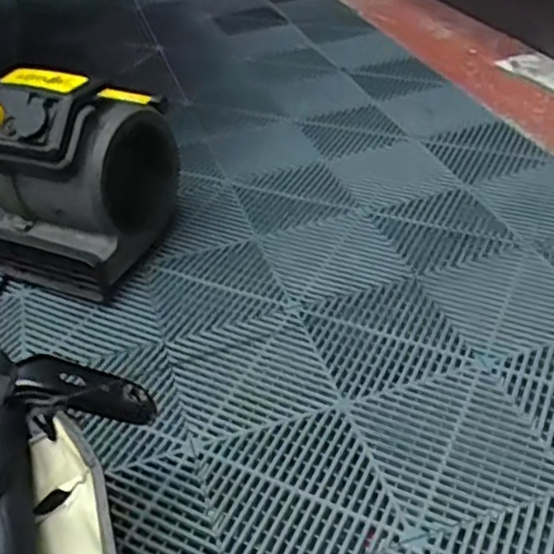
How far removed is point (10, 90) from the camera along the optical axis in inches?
35.56

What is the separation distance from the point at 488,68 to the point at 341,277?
72.5 cm

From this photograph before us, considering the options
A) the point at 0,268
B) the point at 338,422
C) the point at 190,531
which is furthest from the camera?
the point at 0,268

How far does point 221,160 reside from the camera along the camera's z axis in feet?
4.144

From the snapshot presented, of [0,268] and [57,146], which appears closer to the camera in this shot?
[57,146]

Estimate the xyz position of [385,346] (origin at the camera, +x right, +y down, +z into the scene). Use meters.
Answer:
(0.146, 0.094, 0.889)

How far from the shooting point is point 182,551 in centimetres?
68.4

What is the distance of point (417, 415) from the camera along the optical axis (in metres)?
0.804

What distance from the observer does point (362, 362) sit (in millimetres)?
876

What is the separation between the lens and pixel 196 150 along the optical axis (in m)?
1.320

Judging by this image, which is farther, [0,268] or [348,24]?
[348,24]

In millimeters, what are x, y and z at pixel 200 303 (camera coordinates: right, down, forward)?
(-116, 40, 988)

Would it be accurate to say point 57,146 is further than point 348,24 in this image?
No

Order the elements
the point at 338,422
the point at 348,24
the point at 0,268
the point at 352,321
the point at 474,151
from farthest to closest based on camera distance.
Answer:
1. the point at 348,24
2. the point at 474,151
3. the point at 0,268
4. the point at 352,321
5. the point at 338,422

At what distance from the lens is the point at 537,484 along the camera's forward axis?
722 mm

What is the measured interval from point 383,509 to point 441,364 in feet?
0.745

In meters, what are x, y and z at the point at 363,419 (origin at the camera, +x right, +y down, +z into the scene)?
(0.106, 0.176, 0.804)

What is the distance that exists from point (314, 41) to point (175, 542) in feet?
4.240

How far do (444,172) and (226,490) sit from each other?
71.9 centimetres

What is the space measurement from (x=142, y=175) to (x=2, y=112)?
0.208 meters

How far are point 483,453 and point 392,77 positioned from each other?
94.0 centimetres

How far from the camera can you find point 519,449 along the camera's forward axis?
76.1 centimetres

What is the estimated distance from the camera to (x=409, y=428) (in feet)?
2.586
